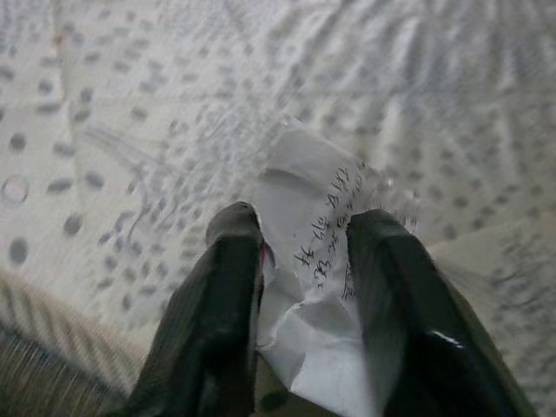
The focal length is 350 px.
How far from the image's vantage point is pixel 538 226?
0.190 m

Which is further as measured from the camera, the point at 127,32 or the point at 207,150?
the point at 127,32

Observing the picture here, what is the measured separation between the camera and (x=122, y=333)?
0.346 ft

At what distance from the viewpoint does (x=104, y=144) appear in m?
0.143

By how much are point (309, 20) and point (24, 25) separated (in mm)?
171

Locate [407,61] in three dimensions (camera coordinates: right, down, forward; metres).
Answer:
(0.095, -0.105, 0.257)

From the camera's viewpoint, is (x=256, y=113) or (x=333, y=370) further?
(x=256, y=113)

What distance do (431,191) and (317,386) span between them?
0.433ft

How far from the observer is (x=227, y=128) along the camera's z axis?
16.6 cm

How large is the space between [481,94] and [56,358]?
11.65 inches

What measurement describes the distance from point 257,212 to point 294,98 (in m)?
0.102

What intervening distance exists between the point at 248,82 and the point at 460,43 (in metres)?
0.222

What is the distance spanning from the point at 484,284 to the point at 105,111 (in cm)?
18.2

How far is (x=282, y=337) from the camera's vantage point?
3.42 inches

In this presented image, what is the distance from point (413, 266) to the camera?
6.8 centimetres

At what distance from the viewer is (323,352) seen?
83 millimetres

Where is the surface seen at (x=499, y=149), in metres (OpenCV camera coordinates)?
(0.142, -0.035, 0.224)

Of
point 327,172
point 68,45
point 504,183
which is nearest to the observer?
point 327,172

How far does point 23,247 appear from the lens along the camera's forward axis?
0.112 m

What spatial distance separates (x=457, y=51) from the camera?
293 millimetres

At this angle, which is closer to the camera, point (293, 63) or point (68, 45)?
point (68, 45)

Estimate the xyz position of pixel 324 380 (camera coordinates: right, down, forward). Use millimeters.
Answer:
(11, 40, 81)

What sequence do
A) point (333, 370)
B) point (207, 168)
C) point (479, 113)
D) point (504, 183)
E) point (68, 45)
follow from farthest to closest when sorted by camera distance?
1. point (479, 113)
2. point (504, 183)
3. point (68, 45)
4. point (207, 168)
5. point (333, 370)
